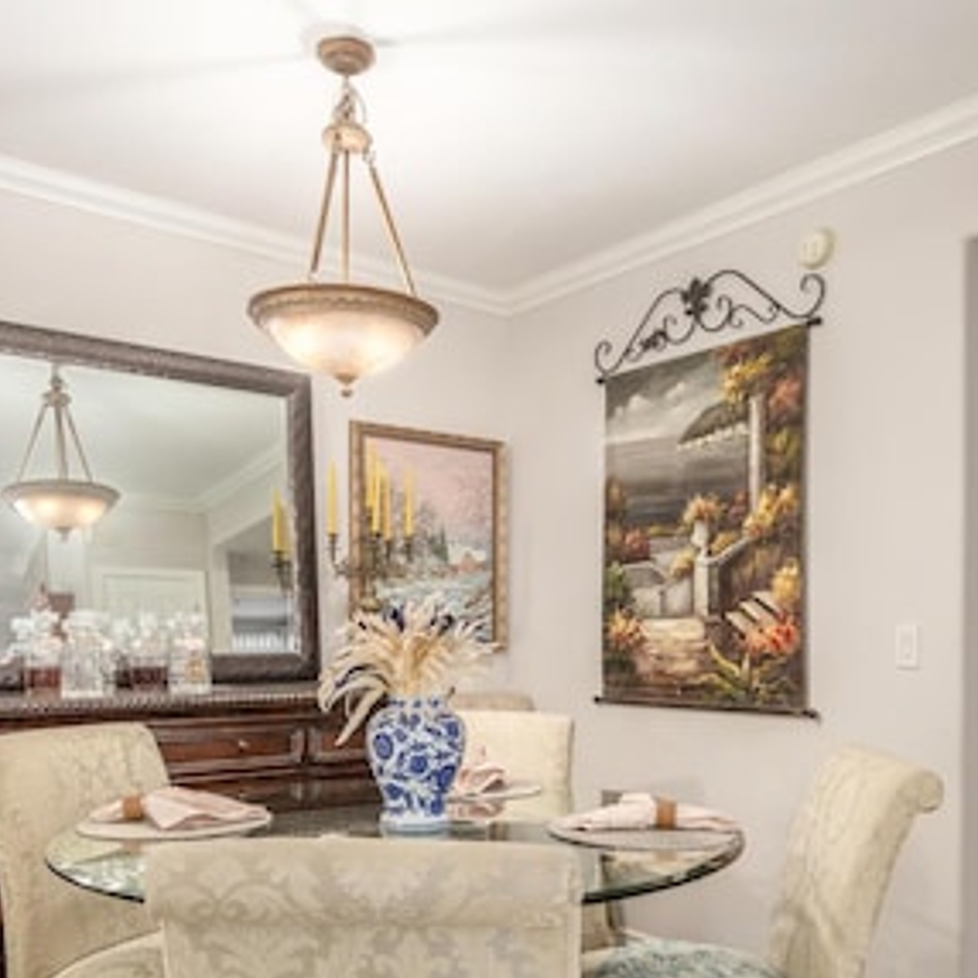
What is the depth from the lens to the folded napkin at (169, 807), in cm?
225.8
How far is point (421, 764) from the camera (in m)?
2.270
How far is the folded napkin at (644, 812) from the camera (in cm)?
230.2
